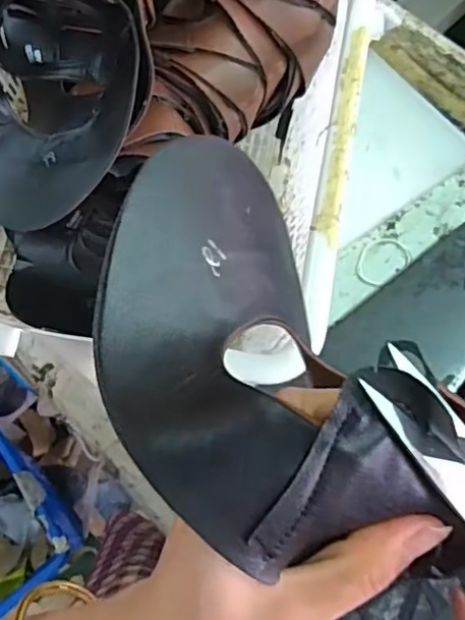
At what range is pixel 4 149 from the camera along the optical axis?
0.488 meters

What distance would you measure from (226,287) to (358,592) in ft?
0.376

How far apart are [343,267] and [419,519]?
1.534 ft

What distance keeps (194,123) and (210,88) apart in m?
0.035

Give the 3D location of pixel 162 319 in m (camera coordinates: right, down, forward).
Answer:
(-0.027, 0.003, 0.228)

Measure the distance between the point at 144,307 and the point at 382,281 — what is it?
1.514 ft

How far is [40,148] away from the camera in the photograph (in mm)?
489

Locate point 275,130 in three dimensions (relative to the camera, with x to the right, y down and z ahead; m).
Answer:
(0.041, -0.192, 0.652)

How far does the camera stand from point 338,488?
19.1cm

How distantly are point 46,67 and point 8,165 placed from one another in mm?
113

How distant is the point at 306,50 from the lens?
22.60 inches

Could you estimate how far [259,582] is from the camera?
20.0 cm

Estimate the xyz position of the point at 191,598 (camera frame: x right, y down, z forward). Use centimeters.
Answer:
(-1.4, 9.0, 20.1)

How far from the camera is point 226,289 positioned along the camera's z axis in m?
0.250

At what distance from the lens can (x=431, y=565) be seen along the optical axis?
25.9 centimetres

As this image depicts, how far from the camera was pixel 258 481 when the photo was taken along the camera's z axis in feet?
0.618

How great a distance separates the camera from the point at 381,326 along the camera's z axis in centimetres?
60.2

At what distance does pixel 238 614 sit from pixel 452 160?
1.925 feet
